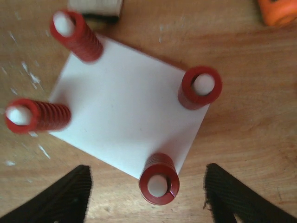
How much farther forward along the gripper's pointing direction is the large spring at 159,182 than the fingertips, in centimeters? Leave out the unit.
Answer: 2.0
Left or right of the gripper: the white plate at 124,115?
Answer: left
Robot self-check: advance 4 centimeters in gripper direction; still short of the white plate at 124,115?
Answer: yep
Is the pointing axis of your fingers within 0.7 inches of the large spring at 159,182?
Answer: nope
